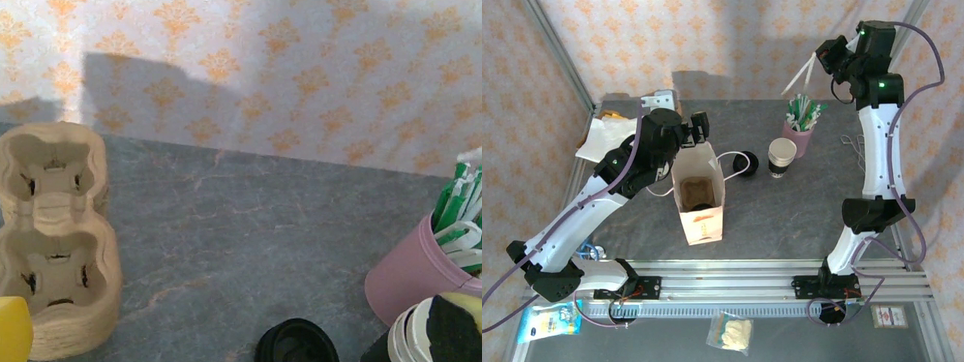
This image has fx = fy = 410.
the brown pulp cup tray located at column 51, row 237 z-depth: 37.1 cm
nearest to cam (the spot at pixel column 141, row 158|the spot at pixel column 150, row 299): The spot at pixel column 150, row 299
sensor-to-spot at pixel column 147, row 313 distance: 48.5 cm
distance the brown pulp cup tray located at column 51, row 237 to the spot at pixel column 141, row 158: 28.1 cm
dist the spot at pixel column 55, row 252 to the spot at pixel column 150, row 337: 15.8 cm
